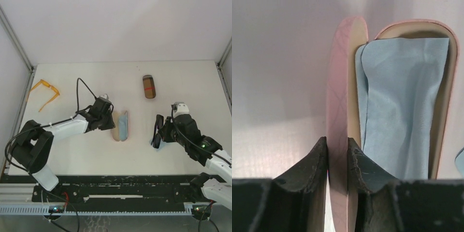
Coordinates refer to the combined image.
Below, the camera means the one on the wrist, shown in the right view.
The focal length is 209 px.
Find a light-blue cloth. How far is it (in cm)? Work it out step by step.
Pixel: (397, 107)
Edge pixels: (358, 106), (433, 109)
Apparent size = √((433 − 358)² + (109 − 106)²) = 75 px
True size ≈ 5.9 cm
Depth = focal length × true size / apparent size = 209 × 5.9 / 75 = 16.4 cm
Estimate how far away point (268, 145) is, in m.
0.17
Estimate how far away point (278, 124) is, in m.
0.17
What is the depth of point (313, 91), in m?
0.17
